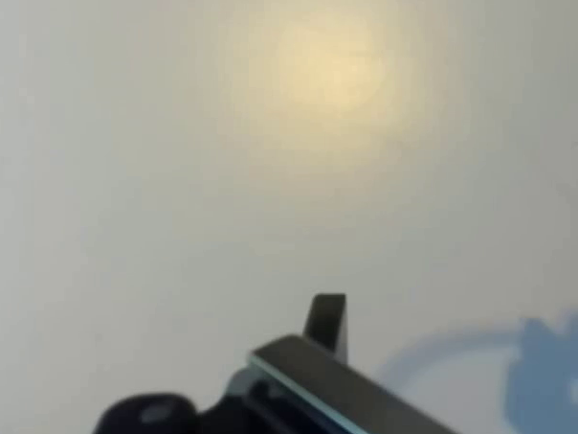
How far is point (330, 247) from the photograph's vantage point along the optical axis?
380mm

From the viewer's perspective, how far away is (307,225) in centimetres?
38.3

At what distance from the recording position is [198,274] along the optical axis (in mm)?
403

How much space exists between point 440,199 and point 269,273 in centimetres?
10.2

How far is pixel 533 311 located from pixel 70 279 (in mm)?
261

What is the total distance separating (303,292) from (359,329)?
0.04m

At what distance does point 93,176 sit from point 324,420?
1.115 feet

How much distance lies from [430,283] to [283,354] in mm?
256

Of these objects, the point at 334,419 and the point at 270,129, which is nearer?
the point at 334,419

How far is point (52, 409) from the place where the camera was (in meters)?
0.44

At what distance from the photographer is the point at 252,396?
0.370 ft

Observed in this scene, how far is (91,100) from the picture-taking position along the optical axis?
0.41 m

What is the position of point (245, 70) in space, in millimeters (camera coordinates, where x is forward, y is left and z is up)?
(386, 22, 79)

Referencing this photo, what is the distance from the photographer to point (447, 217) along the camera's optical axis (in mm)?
360

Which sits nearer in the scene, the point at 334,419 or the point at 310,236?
the point at 334,419

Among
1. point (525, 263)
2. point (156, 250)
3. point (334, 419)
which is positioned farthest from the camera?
point (156, 250)

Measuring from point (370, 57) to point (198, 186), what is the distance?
0.12 meters

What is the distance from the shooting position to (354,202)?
1.227ft

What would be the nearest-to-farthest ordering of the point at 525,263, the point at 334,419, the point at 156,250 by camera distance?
the point at 334,419 → the point at 525,263 → the point at 156,250

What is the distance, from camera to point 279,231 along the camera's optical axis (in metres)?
0.39

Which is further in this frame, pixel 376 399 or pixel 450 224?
pixel 450 224

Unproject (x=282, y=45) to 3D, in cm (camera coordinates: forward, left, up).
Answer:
(37.9, 0.2, 9.1)

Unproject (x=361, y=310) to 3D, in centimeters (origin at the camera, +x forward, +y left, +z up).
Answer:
(37.7, -3.9, -5.1)
